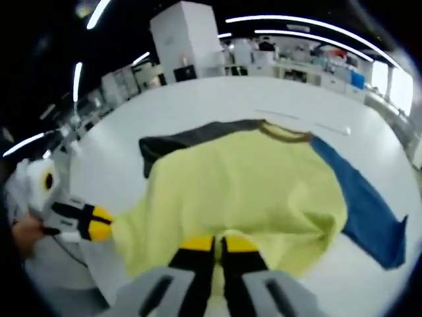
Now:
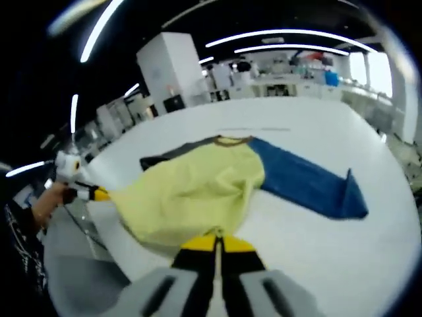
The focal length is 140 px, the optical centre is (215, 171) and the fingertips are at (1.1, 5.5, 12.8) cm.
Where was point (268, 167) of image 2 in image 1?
[346, 196]
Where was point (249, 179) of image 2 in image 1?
[334, 218]
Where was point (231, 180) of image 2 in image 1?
[307, 210]
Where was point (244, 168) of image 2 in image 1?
[322, 190]
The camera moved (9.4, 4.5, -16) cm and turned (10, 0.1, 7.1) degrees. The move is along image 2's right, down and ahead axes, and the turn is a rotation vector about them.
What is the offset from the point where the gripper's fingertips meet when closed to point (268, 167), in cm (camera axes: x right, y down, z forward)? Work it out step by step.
Match in image 1: (346, 196)
Lens distortion: too large to triangulate
Depth ≈ 30.2 cm
Right of the camera ≈ 11.9 cm
Down from the camera ≈ -0.8 cm
Offset = (right, down, depth) - fingertips = (11.9, -0.8, 30.2) - (1.1, 5.5, 12.8) = (10.8, -6.3, 17.4) cm
Between the fingers? no
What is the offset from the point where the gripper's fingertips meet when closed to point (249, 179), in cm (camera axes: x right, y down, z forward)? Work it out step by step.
Match in image 1: (334, 218)
Lens distortion: too large to triangulate
Depth ≈ 27.8 cm
Right of the camera ≈ 6.9 cm
Down from the camera ≈ 1.7 cm
Offset = (right, down, depth) - fingertips = (6.9, 1.7, 27.8) - (1.1, 5.5, 12.8) = (5.8, -3.8, 15.0) cm
Between the fingers? no
